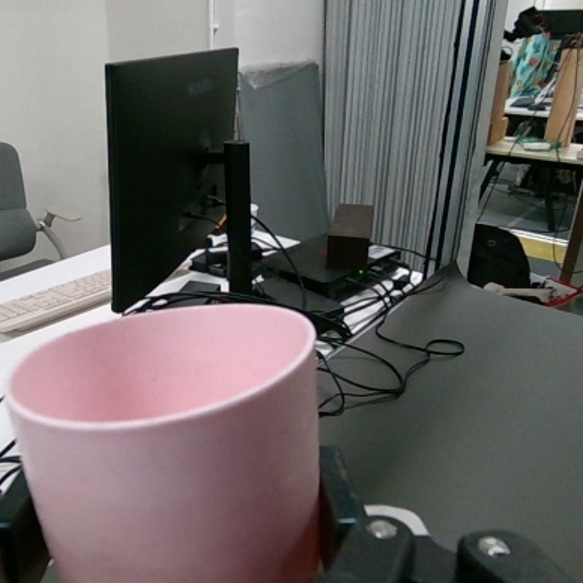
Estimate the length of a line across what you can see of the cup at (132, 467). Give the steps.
Physical size ≈ 5.8 cm
Opposite edges: (23, 467), (317, 467)
Apparent size = 317 - 23 = 294 px
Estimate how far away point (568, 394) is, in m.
0.838
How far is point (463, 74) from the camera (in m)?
1.058
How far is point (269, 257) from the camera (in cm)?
120.9
